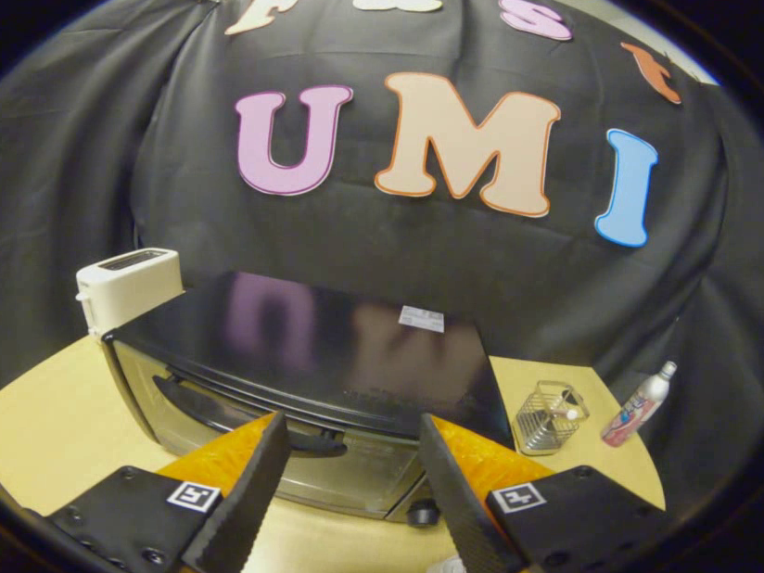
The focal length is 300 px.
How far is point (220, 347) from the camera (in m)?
0.229
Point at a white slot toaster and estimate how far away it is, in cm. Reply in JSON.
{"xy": [128, 286], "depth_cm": 45.7}
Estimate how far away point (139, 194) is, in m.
0.730
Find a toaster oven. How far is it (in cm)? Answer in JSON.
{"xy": [311, 362], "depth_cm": 22.9}
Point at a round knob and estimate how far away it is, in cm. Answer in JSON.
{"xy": [423, 512], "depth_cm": 20.1}
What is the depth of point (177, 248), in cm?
77.4
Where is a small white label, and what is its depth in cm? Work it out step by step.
Location: (420, 318)
Edges: (400, 314), (444, 324)
Apparent span = sqrt((444 - 400)^2 + (324 - 314)^2) = 45 px
True span ≈ 5.0 cm
Depth = focal length * true span / apparent span = 300 * 5.0 / 45 = 33.3 cm
